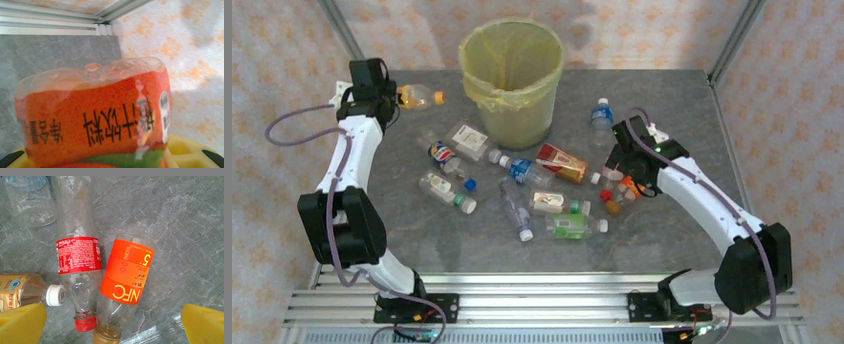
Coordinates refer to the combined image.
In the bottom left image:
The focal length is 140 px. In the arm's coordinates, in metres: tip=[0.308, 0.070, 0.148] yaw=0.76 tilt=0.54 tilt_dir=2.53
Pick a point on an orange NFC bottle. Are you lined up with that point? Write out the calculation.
Orange NFC bottle: at (127, 274)
Where the gripper would land: (121, 292)
Offset right in the image ≈ 0.009 m
Offset up in the image ≈ 0.022 m
Image right, in the arm's axes = (cos(yaw), sin(yaw)) = (cos(0.76), sin(0.76)) = (0.725, 0.689)
Image up, in the arm's axes = (-sin(yaw), cos(yaw)) = (-0.689, 0.725)
Move = offset right × image right + offset up × image up = 0.009 × (0.725, 0.689) + 0.022 × (-0.689, 0.725) = (-0.009, 0.022) m
Goal = tip + move = (0.308, 0.070) + (-0.009, 0.022) = (0.299, 0.092) m
Length of the move = √((-0.009)² + 0.022²) = 0.024 m
Lined up (within 0.02 m)? 0.024 ≥ 0.02, so no
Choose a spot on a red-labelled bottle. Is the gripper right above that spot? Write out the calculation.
Red-labelled bottle: at (78, 255)
Where the gripper would land: (121, 292)
Offset right in the image ≈ -0.054 m
Offset up in the image ≈ 0.047 m
Image right, in the arm's axes = (cos(yaw), sin(yaw)) = (cos(0.76), sin(0.76)) = (0.725, 0.689)
Image up, in the arm's axes = (-sin(yaw), cos(yaw)) = (-0.689, 0.725)
Move = offset right × image right + offset up × image up = -0.054 × (0.725, 0.689) + 0.047 × (-0.689, 0.725) = (-0.072, -0.003) m
Goal = tip + move = (0.308, 0.070) + (-0.072, -0.003) = (0.236, 0.067) m
Length of the move = √((-0.072)² + (-0.003)²) = 0.072 m
Lined up (within 0.02 m)? 0.072 ≥ 0.02, so no
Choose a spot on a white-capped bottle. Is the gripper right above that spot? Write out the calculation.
White-capped bottle: at (21, 289)
Where the gripper would land: (121, 292)
Offset right in the image ≈ -0.130 m
Offset up in the image ≈ 0.002 m
Image right, in the arm's axes = (cos(yaw), sin(yaw)) = (cos(0.76), sin(0.76)) = (0.725, 0.689)
Image up, in the arm's axes = (-sin(yaw), cos(yaw)) = (-0.689, 0.725)
Move = offset right × image right + offset up × image up = -0.130 × (0.725, 0.689) + 0.002 × (-0.689, 0.725) = (-0.096, -0.088) m
Goal = tip + move = (0.308, 0.070) + (-0.096, -0.088) = (0.212, -0.018) m
Length of the move = √((-0.096)² + (-0.088)²) = 0.130 m
Lined up (within 0.02 m)? 0.130 ≥ 0.02, so no
